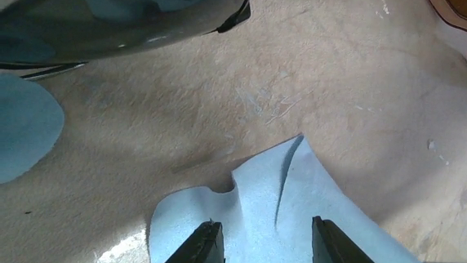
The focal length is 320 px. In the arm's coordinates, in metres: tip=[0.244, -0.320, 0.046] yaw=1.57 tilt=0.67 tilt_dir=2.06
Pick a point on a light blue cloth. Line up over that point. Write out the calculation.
Light blue cloth: pixel (31, 115)
Spot straight below the gripper: (218, 203)
Offset right in the picture ≈ -0.055 m
Offset up in the picture ≈ 0.038 m
Picture right, in the arm's axes = (cos(yaw), sin(yaw)) = (cos(1.57), sin(1.57)) = (0.001, 1.000)
Picture up, in the arm's axes = (-sin(yaw), cos(yaw)) = (-1.000, 0.001)
Move = offset right × picture right + offset up × picture up = -0.055 × (0.001, 1.000) + 0.038 × (-1.000, 0.001) = (-0.038, -0.055) m
Goal = tip + move = (0.244, -0.320) + (-0.038, -0.055) = (0.206, -0.375) m
Distance to move = √((-0.038)² + (-0.055)²) = 0.067 m
Lined up before the move (within 0.02 m)? 0.067 ≥ 0.02, so no
